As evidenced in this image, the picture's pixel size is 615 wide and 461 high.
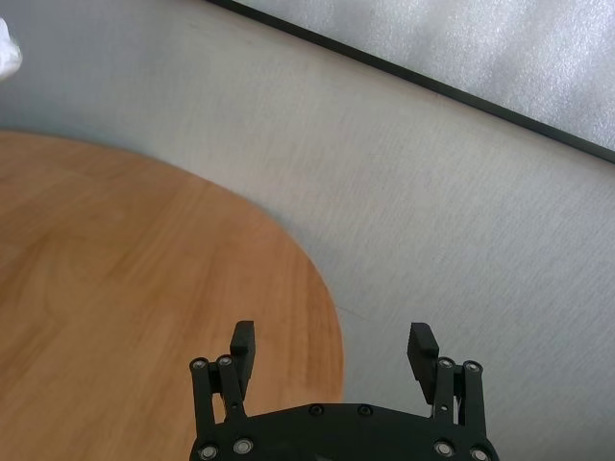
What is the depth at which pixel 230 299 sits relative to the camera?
1.238 ft

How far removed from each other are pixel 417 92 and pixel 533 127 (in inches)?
5.49

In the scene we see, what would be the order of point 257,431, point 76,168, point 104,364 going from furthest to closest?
point 76,168
point 104,364
point 257,431

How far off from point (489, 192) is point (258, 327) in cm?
34.6

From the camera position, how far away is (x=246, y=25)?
0.49 metres

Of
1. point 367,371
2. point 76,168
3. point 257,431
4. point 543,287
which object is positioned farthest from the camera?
point 367,371

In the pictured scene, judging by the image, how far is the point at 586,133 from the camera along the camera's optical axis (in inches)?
16.60

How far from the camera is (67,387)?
250mm

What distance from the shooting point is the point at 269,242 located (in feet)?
1.62

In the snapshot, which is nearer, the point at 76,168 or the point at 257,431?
the point at 257,431

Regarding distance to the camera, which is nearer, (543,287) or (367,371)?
(543,287)

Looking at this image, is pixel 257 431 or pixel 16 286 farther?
pixel 16 286

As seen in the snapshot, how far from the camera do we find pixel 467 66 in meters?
0.42

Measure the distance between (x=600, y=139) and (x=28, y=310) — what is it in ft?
1.91

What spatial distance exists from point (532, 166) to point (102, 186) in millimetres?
540

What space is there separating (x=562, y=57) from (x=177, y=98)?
488mm

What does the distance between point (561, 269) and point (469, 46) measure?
0.32 m

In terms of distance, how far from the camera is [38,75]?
597 mm

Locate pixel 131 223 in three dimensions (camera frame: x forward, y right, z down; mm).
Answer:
(431, -201, -11)

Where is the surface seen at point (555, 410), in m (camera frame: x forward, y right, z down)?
(0.595, 0.394, 0.282)

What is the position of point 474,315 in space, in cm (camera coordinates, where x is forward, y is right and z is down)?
(56.8, 25.1, 12.5)

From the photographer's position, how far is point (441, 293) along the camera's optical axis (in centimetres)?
56.7

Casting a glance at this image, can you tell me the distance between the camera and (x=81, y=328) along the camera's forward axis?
29.1 cm
